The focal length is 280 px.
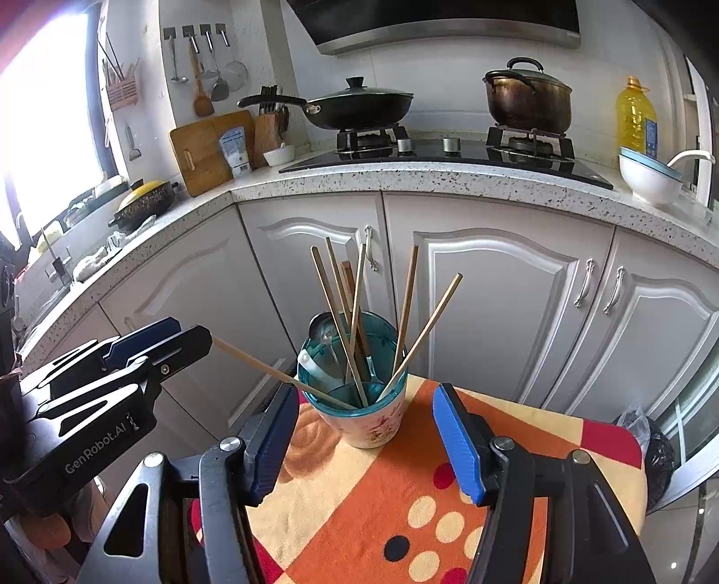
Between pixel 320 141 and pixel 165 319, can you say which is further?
pixel 320 141

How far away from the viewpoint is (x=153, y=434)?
0.559 meters

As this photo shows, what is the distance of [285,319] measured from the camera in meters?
0.958

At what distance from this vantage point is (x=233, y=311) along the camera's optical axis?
30.33 inches

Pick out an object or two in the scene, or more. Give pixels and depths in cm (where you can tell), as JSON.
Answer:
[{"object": "black bag", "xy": [651, 440]}, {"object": "cup", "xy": [372, 426], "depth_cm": 27.7}, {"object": "small clothed table", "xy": [405, 472], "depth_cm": 30.1}]

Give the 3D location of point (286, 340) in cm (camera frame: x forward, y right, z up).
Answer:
(102.1, -28.5, -8.0)

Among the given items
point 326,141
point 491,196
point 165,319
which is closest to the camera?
point 165,319

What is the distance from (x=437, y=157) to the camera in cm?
44.5

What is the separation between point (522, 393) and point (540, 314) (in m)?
0.281

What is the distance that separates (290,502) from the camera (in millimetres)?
286

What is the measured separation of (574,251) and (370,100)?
21.98 inches

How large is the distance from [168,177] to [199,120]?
0.902ft

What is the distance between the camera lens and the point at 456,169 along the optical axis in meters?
0.387

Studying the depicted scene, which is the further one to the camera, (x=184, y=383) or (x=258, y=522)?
(x=184, y=383)

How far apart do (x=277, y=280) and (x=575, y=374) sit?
2.888 ft

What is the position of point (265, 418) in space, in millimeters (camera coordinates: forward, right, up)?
(93, -35, -37)

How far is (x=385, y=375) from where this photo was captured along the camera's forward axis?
1.074 feet

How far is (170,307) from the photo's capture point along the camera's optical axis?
1.897 feet
